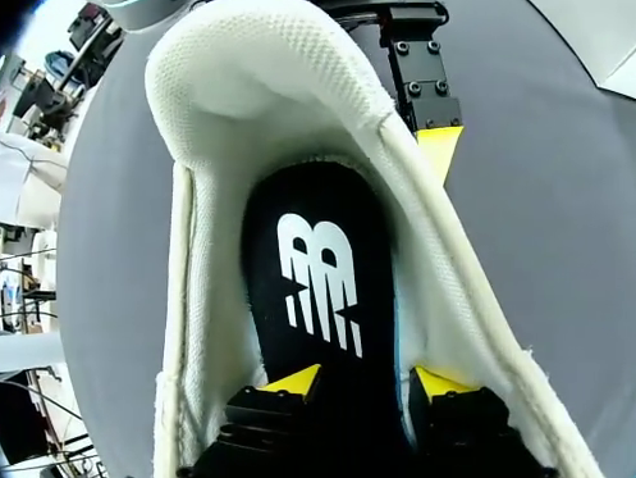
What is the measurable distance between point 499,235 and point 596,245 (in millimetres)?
75

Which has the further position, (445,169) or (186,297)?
(445,169)

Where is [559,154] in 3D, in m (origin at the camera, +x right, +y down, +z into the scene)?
(0.146, -0.060, 0.112)

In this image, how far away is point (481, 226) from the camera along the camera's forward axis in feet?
0.395

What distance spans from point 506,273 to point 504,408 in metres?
0.079

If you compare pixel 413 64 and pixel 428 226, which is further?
pixel 413 64

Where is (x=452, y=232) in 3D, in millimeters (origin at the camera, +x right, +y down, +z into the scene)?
(31, -2, 58)

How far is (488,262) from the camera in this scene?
116mm

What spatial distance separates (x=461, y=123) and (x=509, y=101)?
0.088 m

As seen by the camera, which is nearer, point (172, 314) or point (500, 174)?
point (172, 314)

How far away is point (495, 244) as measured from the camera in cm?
11.7

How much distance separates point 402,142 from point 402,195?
1.3 cm

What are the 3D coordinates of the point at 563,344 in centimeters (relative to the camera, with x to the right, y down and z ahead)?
(13.5, 5.6, 9.4)

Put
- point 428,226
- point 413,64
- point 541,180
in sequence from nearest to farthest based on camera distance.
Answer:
point 428,226 → point 413,64 → point 541,180

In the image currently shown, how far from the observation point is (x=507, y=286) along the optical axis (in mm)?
111

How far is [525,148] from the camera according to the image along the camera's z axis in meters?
0.119

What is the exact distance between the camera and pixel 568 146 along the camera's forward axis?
0.110 meters

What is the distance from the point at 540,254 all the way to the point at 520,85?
0.122 meters

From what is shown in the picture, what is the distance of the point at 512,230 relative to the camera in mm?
115

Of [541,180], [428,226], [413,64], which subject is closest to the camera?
[428,226]

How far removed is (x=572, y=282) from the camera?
0.324 ft

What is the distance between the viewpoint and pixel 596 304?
0.296ft

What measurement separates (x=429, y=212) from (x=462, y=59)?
0.538ft
